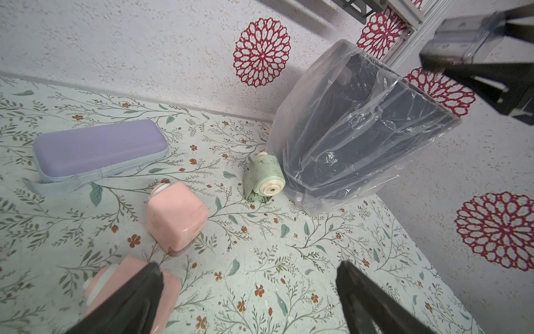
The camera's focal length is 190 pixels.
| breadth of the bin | 9.5in. |
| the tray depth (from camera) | 8.8in. |
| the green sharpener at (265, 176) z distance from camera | 13.3in. |
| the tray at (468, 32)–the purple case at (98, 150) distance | 19.8in. |
